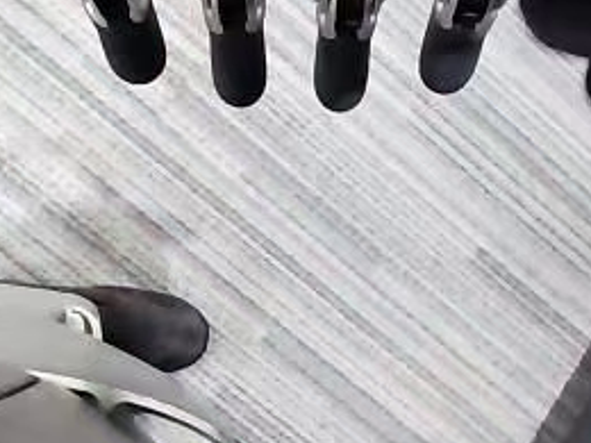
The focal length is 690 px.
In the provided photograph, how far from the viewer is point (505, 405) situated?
0.616 metres

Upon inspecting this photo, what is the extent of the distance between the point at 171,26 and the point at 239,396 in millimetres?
324

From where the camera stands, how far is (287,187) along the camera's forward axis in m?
0.610

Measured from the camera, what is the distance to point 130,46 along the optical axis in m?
0.158

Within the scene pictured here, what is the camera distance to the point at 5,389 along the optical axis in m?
0.181

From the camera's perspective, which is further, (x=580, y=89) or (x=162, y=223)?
(x=580, y=89)

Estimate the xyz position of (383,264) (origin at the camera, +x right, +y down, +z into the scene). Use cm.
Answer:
(8.0, 3.9, 61.6)

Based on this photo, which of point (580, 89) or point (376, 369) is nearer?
point (376, 369)

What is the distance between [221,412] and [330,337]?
113mm

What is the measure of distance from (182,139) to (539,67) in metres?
0.352

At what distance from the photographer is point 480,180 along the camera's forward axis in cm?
64.6

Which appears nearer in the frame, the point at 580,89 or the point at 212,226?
the point at 212,226

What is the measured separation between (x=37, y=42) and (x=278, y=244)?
10.23 inches

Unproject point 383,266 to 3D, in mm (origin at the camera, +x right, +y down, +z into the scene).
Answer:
(80, 41, 615)

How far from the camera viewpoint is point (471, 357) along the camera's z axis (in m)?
0.618

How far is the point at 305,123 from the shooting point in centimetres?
62.2

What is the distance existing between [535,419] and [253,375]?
264mm

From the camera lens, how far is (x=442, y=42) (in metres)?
0.160

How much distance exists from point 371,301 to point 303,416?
117 millimetres

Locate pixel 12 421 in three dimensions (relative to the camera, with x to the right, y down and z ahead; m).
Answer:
(-0.064, 0.046, 0.158)

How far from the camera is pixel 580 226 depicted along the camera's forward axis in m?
0.659
